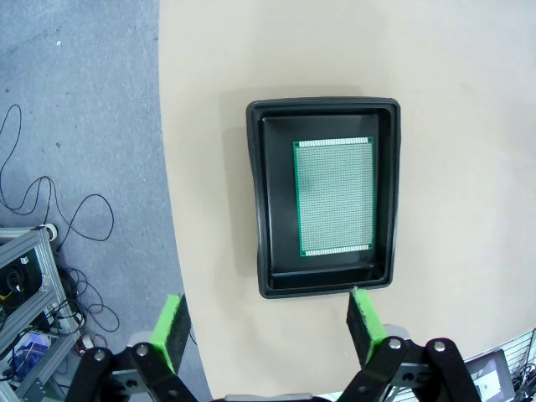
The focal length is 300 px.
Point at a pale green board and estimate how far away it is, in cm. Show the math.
Position in the image: (335, 195)
Opposite edges: (332, 139), (339, 253)
Apparent size = √((339 − 332)² + (253 − 139)²) = 114 px
Actual size ≈ 11.8 cm
Distance = focal length × actual size / apparent size = 300 × 11.8 / 114 = 31.1 cm
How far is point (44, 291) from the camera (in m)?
1.076
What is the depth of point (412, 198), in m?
0.301
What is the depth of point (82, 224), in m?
1.196
